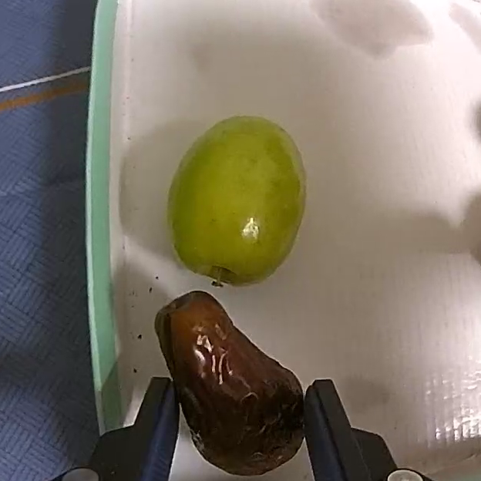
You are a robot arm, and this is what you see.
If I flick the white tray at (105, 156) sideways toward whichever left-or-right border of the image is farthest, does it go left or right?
Right
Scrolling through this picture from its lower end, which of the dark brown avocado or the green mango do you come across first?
The dark brown avocado
